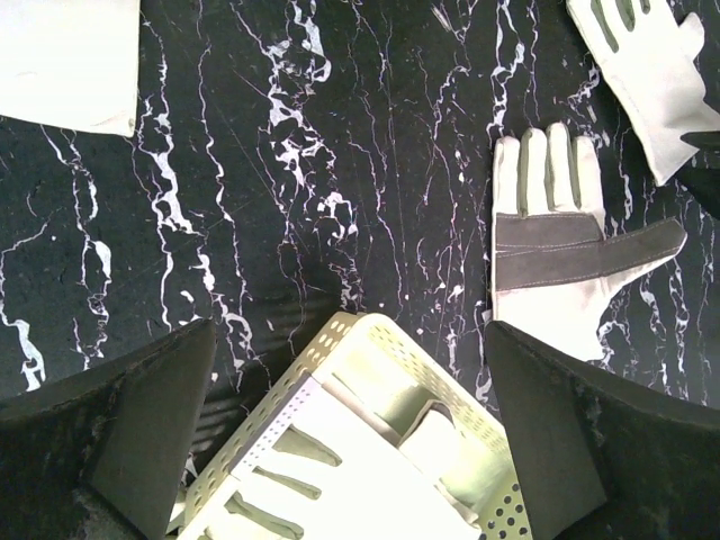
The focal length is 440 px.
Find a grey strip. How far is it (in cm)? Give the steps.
Position in the image: (586, 261)
Endpoints: (587, 244), (593, 277)
Apparent size = √((593 − 587)² + (277 − 244)²) = 34 px
Physical size ≈ 3.5 cm
Distance = focal length × physical size / apparent size = 440 × 3.5 / 34 = 45.3 cm
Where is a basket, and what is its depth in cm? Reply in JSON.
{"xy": [388, 379], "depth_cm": 40.5}
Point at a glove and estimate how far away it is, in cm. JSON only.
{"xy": [558, 272], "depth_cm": 44.2}
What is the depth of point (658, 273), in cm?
54.5
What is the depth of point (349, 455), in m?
0.368
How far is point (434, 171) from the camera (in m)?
0.415
